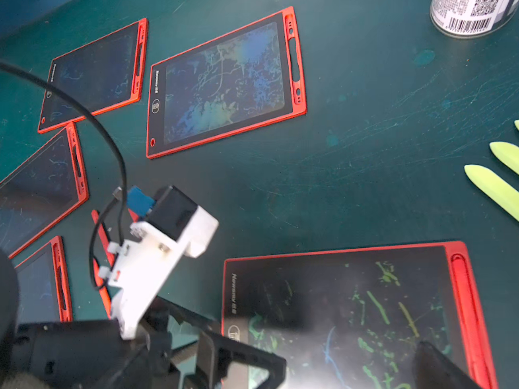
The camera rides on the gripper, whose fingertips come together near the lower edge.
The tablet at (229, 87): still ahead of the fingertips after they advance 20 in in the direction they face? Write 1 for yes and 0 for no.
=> 0
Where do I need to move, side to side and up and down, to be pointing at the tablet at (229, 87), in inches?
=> left: 2.5, then up: 2.6
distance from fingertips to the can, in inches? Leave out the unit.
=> 12.2
